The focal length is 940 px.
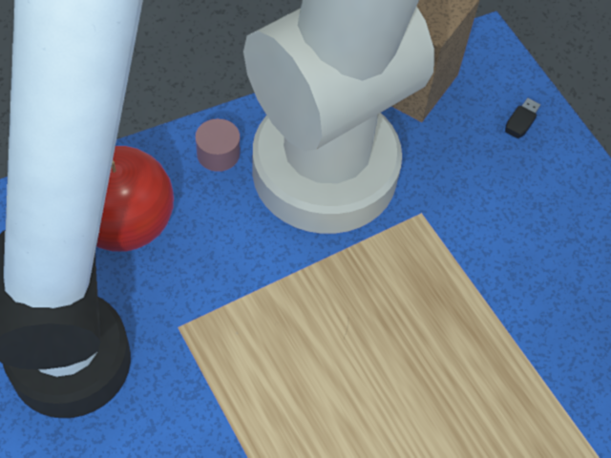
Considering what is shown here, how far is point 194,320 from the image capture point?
65.7 cm

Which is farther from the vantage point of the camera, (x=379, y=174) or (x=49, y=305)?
(x=379, y=174)

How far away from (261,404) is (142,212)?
151mm

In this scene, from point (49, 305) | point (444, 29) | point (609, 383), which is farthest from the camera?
point (444, 29)

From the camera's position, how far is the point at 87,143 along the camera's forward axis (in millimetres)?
401

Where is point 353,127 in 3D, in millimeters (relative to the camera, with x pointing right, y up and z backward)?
(31, 66, -611)

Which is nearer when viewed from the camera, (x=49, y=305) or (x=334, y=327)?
(x=49, y=305)

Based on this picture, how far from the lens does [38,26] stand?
0.344 metres

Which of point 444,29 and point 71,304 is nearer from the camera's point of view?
point 71,304

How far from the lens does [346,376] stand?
64.1cm

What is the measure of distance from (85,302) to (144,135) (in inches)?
9.27

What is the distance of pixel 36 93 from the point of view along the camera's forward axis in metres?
0.374

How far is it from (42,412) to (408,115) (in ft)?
1.190

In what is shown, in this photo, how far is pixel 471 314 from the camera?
0.671 meters

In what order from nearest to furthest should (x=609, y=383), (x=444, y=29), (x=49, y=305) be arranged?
(x=49, y=305)
(x=609, y=383)
(x=444, y=29)

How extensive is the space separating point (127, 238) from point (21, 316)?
0.462ft

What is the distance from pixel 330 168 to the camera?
26.18 inches

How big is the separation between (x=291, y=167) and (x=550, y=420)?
9.87 inches

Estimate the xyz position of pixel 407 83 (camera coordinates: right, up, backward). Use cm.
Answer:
(6.5, 9.3, -60.6)

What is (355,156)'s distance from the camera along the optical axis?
660mm

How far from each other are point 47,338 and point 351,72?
23.7 cm

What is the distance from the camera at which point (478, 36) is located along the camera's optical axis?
0.810 meters

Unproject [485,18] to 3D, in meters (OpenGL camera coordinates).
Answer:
(0.156, 0.183, -0.822)
